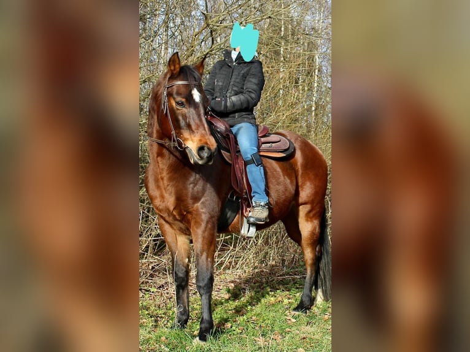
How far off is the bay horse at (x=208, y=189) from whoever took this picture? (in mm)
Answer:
Roughly 3793 mm from the viewpoint.
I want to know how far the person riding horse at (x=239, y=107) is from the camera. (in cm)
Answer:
Somewhere near 413.0 cm.
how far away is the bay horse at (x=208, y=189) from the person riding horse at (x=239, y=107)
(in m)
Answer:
roughly 0.719 m
